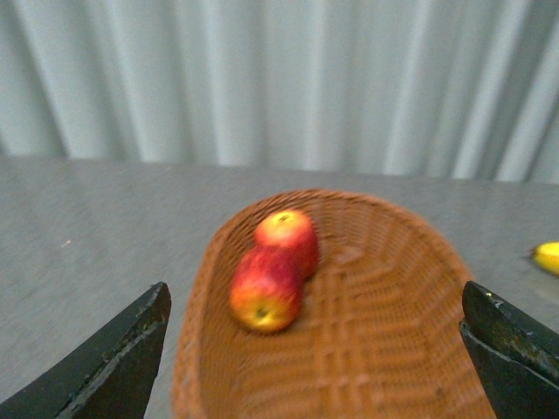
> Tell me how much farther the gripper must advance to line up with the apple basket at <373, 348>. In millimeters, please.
117 millimeters from the fingertips.
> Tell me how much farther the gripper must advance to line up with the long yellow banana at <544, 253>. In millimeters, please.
224 millimeters from the fingertips.
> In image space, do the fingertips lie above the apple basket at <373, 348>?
Yes.
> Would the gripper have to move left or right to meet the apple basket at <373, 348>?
That's right.
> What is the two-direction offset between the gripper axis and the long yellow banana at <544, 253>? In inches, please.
Go 11.0 inches right and 6.0 inches down.
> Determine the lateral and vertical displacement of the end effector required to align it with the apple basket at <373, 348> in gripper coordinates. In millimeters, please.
Go 70 millimeters right and 172 millimeters down.
